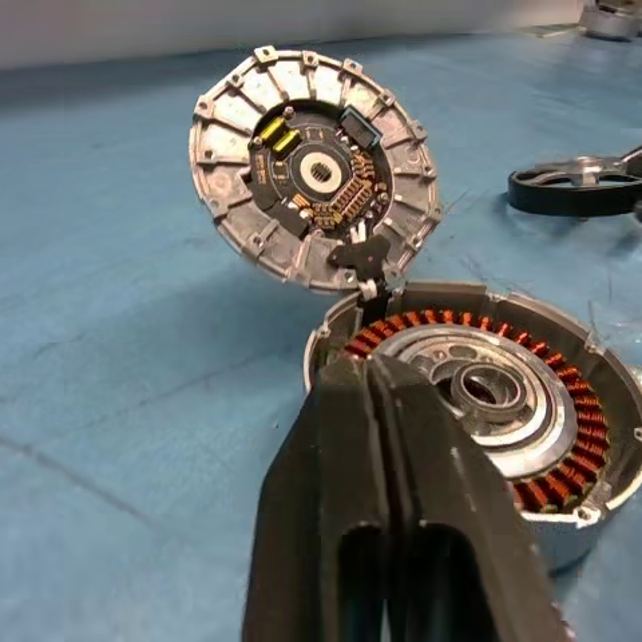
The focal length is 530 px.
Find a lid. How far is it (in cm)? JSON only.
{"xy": [313, 170], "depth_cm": 19.1}
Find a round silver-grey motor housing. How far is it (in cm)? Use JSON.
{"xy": [512, 401], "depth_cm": 14.9}
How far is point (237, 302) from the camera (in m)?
0.23
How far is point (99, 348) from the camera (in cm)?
19.7
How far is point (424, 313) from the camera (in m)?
0.18
